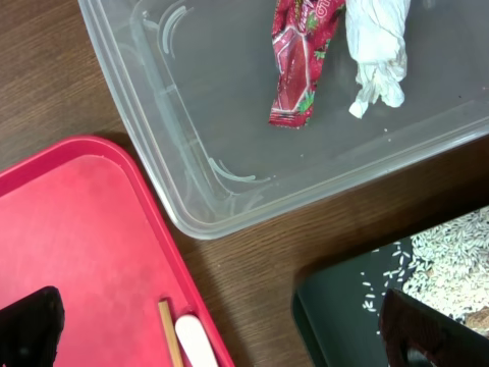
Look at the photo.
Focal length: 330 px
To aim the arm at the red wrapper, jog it 2.4 inches to the right and 3.2 inches up.
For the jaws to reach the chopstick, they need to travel 1.8 inches to the left, 5.1 inches down and 4.9 inches forward.
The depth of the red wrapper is 9.2 inches.
